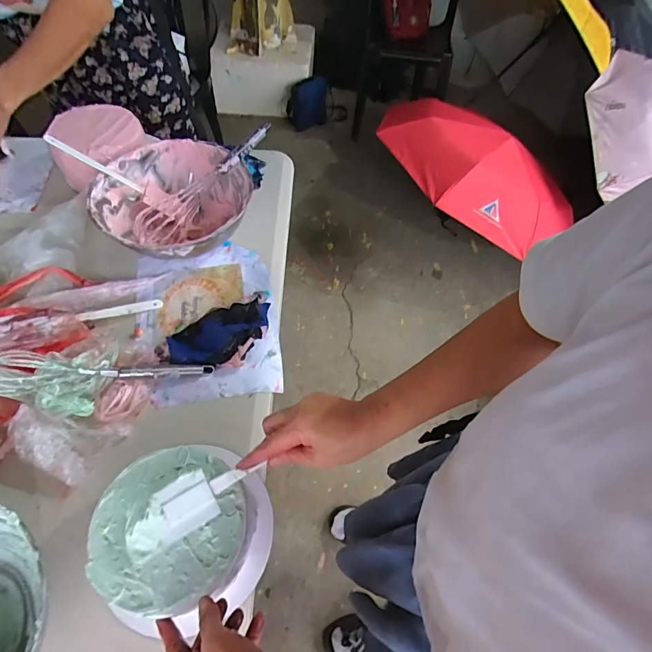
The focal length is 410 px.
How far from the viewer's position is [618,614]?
15.7 centimetres

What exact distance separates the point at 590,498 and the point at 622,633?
48 mm

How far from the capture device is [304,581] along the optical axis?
111.0 centimetres

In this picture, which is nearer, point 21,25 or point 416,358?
point 21,25

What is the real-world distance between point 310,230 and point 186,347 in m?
1.291

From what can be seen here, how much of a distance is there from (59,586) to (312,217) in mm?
1617

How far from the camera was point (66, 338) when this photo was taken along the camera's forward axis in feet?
1.904

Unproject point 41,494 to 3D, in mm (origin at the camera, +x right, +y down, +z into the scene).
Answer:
(-345, 204, 500)

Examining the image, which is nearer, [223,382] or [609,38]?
[223,382]

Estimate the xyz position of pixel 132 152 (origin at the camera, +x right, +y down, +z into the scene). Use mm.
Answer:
(-317, -284, 676)

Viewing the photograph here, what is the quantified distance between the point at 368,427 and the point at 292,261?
1.345 meters

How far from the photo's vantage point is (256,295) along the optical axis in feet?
2.007

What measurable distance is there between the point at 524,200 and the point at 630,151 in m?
0.407

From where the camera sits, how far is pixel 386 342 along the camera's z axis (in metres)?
1.494

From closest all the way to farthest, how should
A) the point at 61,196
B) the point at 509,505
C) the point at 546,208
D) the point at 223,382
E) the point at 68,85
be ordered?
the point at 509,505 → the point at 223,382 → the point at 61,196 → the point at 68,85 → the point at 546,208

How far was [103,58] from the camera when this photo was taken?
0.822 m

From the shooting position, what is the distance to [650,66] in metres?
1.560

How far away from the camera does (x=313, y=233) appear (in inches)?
69.74

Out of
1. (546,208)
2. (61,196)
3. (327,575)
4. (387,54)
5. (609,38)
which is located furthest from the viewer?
(387,54)

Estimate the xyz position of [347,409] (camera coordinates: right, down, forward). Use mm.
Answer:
(21, 80, 392)

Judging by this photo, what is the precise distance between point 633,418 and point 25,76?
863 mm

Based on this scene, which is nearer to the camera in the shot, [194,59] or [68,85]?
[68,85]

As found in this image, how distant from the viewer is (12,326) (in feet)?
1.842
